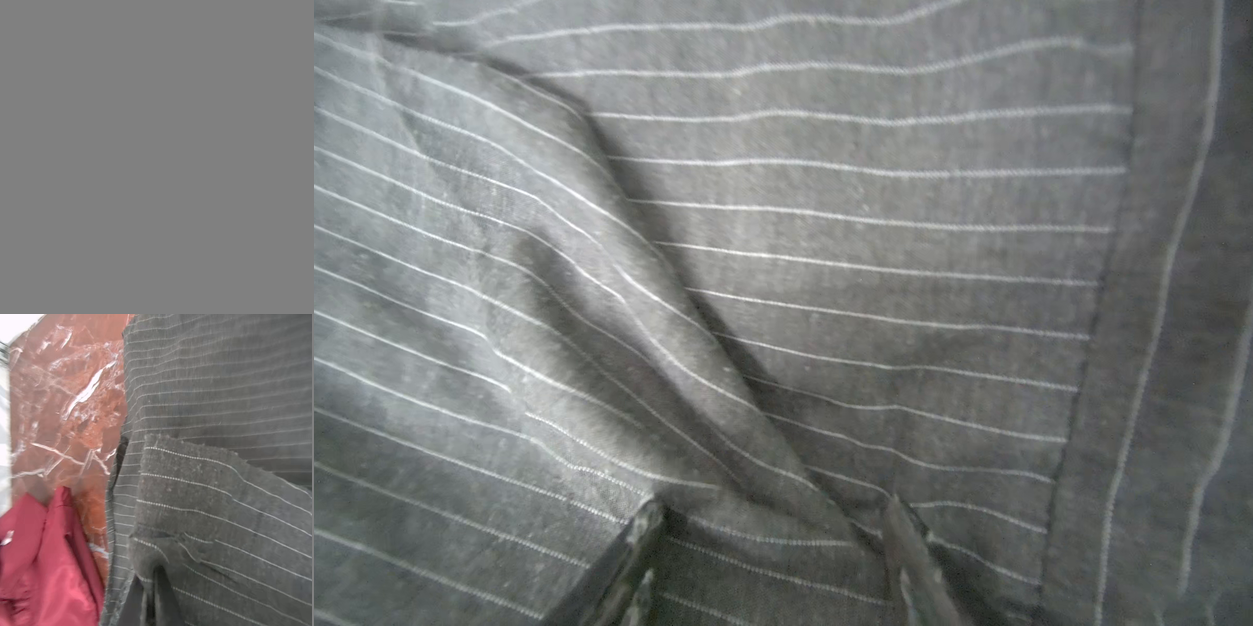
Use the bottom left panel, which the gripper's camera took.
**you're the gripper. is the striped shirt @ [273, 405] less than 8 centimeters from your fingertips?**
no

